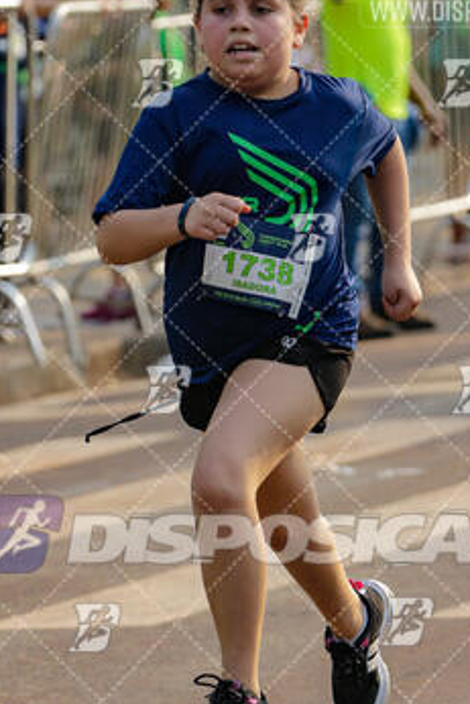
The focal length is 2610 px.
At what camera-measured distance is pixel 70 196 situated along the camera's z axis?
38.3 feet

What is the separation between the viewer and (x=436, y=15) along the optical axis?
13768 millimetres

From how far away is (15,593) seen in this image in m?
7.32

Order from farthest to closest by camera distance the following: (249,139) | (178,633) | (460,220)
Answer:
1. (460,220)
2. (178,633)
3. (249,139)

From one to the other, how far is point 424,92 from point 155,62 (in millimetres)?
1609

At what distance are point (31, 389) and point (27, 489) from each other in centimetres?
213

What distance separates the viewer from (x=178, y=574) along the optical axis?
7558 mm

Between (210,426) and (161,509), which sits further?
(161,509)

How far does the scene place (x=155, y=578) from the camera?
7493mm

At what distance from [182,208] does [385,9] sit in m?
6.80

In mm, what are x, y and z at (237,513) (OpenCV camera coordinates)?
(4, 329, 5299)

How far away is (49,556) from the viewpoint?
7.82 m

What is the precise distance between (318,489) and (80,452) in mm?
1253

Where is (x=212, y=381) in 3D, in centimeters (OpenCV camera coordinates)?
(-5, 6, 553)

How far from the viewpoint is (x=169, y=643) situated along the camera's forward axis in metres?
6.67

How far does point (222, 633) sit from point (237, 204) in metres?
0.91

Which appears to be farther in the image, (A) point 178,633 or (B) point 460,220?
(B) point 460,220

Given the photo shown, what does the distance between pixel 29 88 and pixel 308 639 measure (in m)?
4.99

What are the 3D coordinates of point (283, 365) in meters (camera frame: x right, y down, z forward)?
(0.10, 0.03, 5.49)

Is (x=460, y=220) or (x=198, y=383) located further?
(x=460, y=220)

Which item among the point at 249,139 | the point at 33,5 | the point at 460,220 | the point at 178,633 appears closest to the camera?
the point at 249,139

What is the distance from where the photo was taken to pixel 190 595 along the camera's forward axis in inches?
286

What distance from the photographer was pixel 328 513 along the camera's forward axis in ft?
27.4
